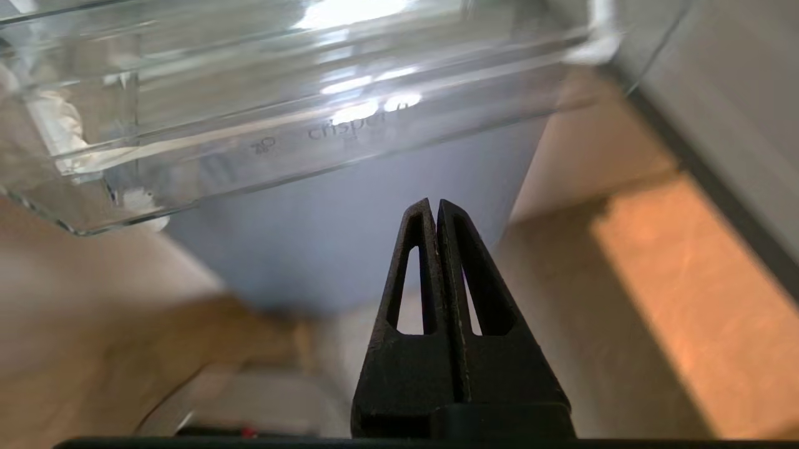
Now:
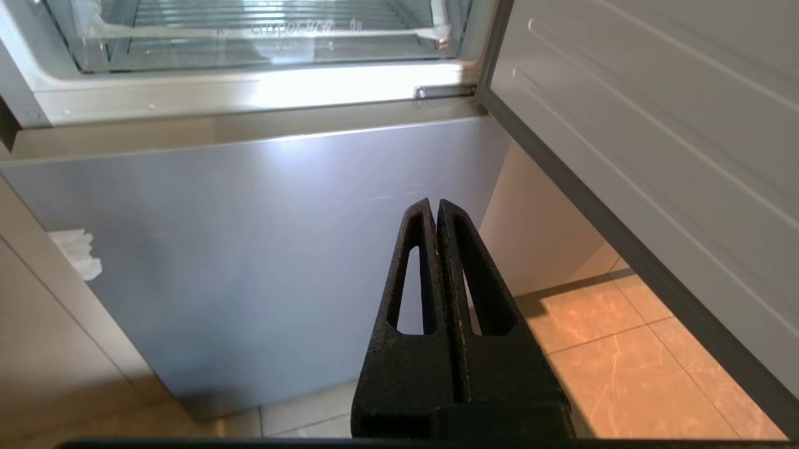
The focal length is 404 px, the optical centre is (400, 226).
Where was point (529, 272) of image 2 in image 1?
[595, 178]
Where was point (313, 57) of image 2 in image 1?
out of view
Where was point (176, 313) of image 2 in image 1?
[243, 250]
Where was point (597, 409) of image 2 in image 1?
[663, 310]
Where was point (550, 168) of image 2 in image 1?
[633, 94]
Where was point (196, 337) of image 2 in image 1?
[265, 267]
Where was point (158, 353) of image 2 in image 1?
[233, 283]
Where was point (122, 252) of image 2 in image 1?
[182, 206]
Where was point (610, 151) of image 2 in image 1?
[718, 85]
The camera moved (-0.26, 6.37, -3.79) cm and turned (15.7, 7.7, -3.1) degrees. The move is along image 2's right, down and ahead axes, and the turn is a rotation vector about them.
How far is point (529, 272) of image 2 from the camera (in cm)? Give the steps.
Match in image 1: (595, 178)
Lens distortion: small
With the camera's turn undone = (595, 178) rotated by (-15.7, -7.7, 3.1) degrees = (532, 298)
Shift in y = 298 - 272 = 26 px
Pixels from centre = 298 - 226 = 72 px
Depth = (focal length * move down - pixels from centre * move ahead) / shift = (404 * 6.37 - 72 * (-3.79)) / 26 = (2573.48 - (-272.88)) / 26 = 2846.36 / 26 = 109.5 cm
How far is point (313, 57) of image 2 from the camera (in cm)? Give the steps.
Match in image 1: out of view, so can't triangulate
Depth by eye: about 51.4 cm
